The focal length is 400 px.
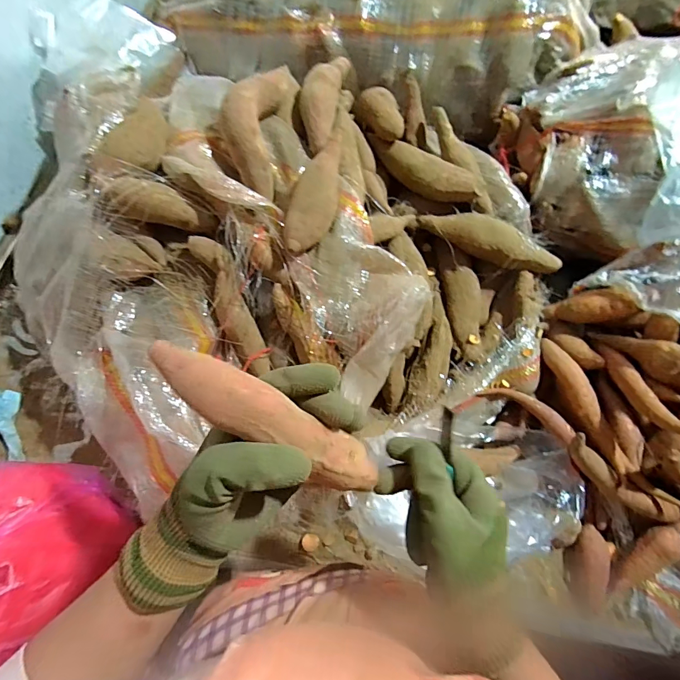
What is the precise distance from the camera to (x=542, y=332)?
54.1cm

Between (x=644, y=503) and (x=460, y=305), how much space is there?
310 mm

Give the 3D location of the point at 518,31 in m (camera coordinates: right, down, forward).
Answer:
(0.253, -0.436, 0.571)

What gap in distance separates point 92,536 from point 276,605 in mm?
216

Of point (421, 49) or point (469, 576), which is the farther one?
point (421, 49)

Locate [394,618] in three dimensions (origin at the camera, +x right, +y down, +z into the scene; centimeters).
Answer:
(4.2, 21.6, 31.3)

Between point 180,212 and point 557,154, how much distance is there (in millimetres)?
494

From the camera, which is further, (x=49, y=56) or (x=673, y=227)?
(x=49, y=56)

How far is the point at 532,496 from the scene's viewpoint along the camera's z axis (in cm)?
47.2

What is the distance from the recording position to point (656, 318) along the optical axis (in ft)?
1.583

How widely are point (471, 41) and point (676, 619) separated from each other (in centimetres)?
79.8

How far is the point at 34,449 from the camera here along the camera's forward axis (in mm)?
524

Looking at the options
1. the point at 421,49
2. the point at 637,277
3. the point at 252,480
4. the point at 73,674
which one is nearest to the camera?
the point at 252,480

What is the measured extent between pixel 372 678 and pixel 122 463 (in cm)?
37.6

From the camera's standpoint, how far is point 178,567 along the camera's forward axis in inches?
10.95

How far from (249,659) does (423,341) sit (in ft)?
1.312

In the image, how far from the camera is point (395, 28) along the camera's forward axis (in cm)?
59.7

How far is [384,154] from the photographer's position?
0.568m

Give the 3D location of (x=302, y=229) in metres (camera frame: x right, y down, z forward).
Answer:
(-0.042, -0.124, 0.452)

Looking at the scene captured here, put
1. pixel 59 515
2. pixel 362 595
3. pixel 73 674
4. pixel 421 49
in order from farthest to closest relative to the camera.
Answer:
pixel 421 49 > pixel 59 515 > pixel 362 595 > pixel 73 674

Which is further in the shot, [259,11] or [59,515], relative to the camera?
[259,11]

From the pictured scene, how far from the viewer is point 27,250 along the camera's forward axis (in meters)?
0.498

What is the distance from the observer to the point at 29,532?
14.38 inches
